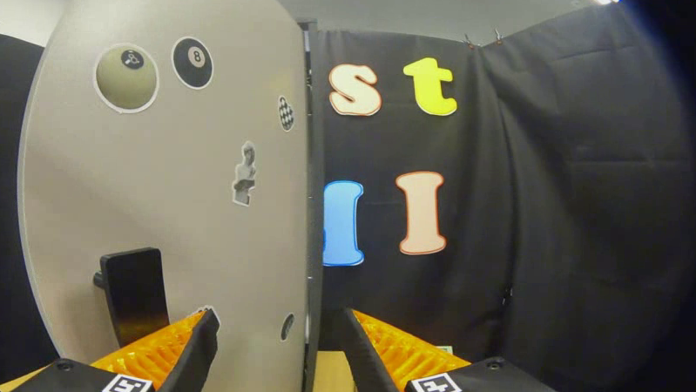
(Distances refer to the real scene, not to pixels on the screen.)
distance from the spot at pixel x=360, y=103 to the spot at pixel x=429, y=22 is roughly 69.9cm
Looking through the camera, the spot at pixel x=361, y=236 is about 90.7cm away.
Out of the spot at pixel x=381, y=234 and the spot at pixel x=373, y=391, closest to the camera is the spot at pixel x=373, y=391.
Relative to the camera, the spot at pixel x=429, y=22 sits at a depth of 107.2cm.
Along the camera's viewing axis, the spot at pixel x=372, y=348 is 10.4cm out.
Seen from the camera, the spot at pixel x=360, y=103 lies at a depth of 94.8cm.
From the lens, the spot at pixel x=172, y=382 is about 6.0cm away.
